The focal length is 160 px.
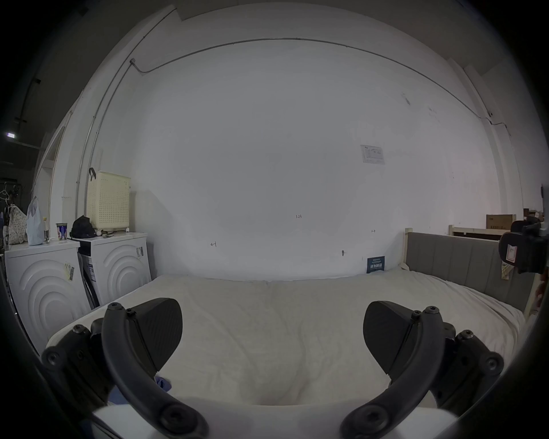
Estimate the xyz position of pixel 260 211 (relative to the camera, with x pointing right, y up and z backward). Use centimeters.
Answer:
(-10.7, 6.8, -116.2)

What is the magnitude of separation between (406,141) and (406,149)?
0.103 m

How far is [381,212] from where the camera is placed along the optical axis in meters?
1.141

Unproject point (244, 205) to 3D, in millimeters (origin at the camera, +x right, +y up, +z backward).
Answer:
(-220, 106, -1165)

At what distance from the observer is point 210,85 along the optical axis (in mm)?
1154

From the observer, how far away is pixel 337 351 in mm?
389

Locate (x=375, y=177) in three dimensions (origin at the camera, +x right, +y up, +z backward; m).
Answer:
(0.826, 0.354, -1.141)

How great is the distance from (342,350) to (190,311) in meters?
0.662

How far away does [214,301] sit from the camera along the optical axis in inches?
29.61

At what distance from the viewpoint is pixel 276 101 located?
3.759 ft

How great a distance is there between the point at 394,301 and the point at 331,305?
33.9cm

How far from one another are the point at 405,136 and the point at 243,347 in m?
2.000

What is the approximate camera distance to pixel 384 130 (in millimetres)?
1133

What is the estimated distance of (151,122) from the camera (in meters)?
1.180

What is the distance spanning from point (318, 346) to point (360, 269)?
0.893m

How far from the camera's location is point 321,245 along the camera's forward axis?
1.151 meters

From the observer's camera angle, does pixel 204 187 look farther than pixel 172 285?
Yes

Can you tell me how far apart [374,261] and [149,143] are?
2.341 m

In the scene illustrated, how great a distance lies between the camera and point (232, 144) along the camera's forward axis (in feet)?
3.816

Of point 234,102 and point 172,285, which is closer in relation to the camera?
point 172,285
